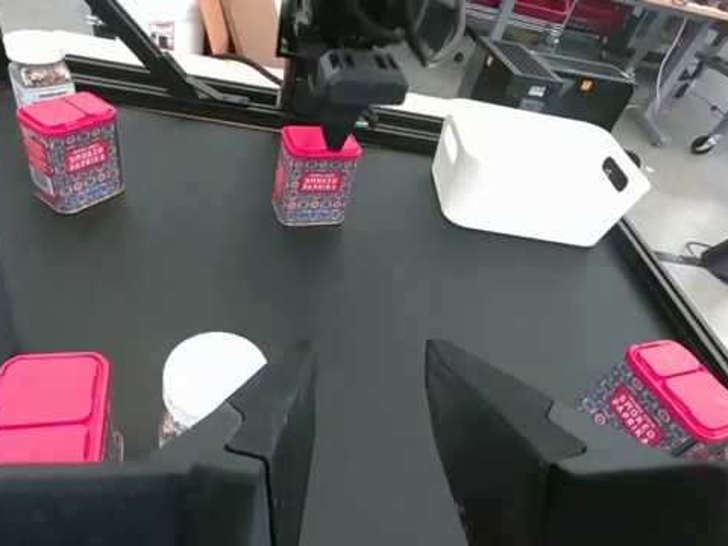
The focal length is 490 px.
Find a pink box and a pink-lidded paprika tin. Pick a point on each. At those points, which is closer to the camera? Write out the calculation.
Pink box: at (658, 396), depth ≈ 28.9 cm
Pink-lidded paprika tin: at (69, 123), depth ≈ 37.8 cm
Compare the depths: 28.9 < 37.8
Answer: pink box
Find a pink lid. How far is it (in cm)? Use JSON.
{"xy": [44, 419], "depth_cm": 20.7}
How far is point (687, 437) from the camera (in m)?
0.28
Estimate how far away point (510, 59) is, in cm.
219.0
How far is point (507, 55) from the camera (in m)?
2.23
